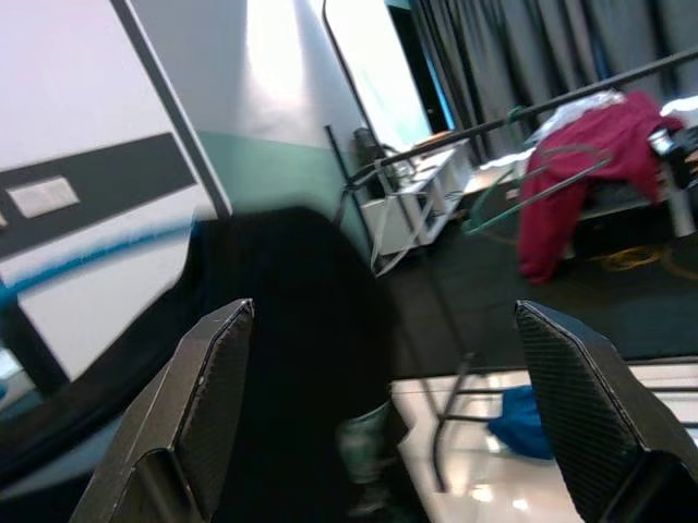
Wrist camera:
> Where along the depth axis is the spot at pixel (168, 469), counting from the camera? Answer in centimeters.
About 6.8 centimeters.
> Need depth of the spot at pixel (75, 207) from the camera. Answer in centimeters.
It's 120.9 centimeters away.
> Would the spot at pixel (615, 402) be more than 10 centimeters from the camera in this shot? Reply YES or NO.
NO
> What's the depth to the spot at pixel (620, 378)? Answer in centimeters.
Around 7.9 centimeters.
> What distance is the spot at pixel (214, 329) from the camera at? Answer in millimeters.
Its depth is about 90 millimeters.
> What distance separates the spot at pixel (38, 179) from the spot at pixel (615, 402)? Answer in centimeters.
Best guess: 139.6 centimeters.
